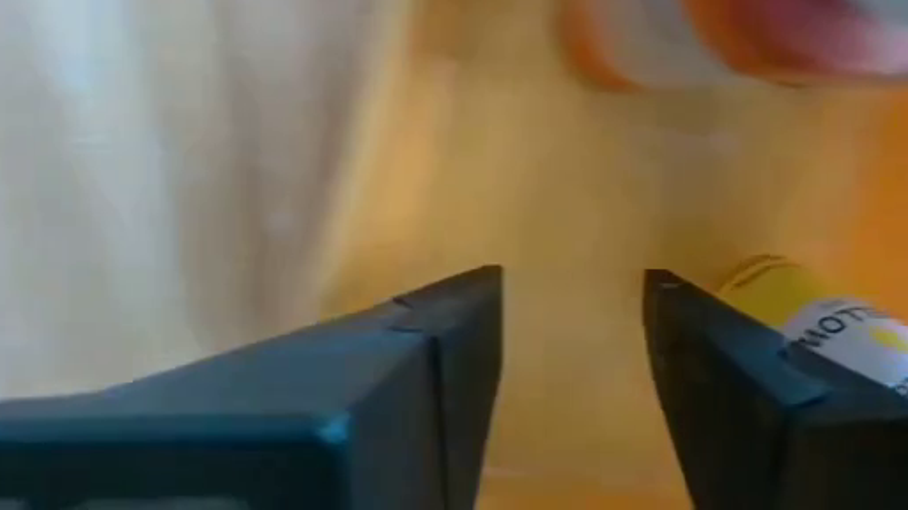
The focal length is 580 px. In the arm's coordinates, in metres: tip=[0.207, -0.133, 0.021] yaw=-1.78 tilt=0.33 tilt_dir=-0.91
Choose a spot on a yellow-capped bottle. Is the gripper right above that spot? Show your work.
Yellow-capped bottle: pixel (869, 355)
Spot straight below the gripper: (543, 254)
Gap right in the picture ≈ 0.052 m
Gap up in the picture ≈ -0.013 m
Picture right, in the arm's axes = (cos(yaw), sin(yaw)) = (cos(-1.78), sin(-1.78)) = (-0.208, -0.978)
Picture up, in the arm's axes = (-sin(yaw), cos(yaw)) = (0.978, -0.208)
Move = gap right × picture right + gap up × picture up = 0.052 × (-0.208, -0.978) + (-0.013) × (0.978, -0.208) = (-0.024, -0.048) m
Target = tip + move = (0.207, -0.133) + (-0.024, -0.048) = (0.183, -0.181) m
Length of the move = √((-0.024)² + (-0.048)²) = 0.054 m
Lined up (within 0.02 m)? 0.054 ≥ 0.02, so no
